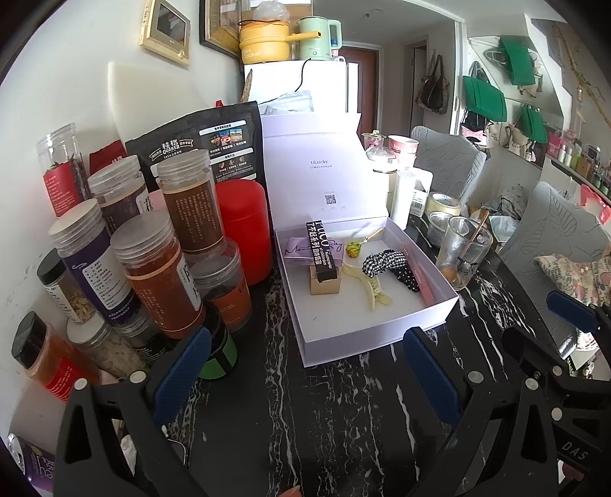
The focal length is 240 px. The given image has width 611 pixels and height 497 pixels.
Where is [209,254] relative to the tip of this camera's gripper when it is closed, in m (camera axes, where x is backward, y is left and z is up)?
(-0.119, 0.107, 0.040)

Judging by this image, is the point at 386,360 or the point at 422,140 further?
the point at 422,140

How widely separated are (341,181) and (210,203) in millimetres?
290

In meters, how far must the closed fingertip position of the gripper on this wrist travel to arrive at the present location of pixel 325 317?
0.204

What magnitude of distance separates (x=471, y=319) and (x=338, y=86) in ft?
3.395

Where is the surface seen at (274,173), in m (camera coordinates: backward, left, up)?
(-0.429, 0.058, 0.164)

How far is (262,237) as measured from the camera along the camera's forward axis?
0.344 m

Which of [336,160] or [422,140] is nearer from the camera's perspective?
[336,160]

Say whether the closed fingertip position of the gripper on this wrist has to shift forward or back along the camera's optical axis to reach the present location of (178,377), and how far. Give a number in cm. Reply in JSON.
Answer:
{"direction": "back", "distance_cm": 5.7}

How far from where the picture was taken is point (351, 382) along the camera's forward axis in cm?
25.1

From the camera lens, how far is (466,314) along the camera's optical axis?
31.4 cm

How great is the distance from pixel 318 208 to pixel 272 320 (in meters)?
0.215

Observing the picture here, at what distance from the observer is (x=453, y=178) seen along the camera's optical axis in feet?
2.115

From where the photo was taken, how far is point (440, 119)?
1658 mm

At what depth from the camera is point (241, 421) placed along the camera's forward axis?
212 mm

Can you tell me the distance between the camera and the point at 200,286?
0.243 metres

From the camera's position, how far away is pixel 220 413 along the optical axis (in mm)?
217

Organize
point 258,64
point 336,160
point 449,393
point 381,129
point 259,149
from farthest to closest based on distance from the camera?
point 381,129, point 258,64, point 336,160, point 259,149, point 449,393

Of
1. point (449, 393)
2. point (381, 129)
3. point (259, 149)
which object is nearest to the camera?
point (449, 393)

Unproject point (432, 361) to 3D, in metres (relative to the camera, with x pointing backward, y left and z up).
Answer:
(-0.077, -0.051, -0.041)

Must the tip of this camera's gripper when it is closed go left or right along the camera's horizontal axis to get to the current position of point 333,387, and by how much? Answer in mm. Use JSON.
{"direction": "right", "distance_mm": 34}

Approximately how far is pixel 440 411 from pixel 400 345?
0.244 metres

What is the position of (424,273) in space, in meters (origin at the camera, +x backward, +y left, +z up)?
(-0.345, -0.195, -0.024)

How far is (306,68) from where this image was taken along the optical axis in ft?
2.524

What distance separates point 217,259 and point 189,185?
9.1 centimetres

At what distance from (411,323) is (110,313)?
34.1 cm
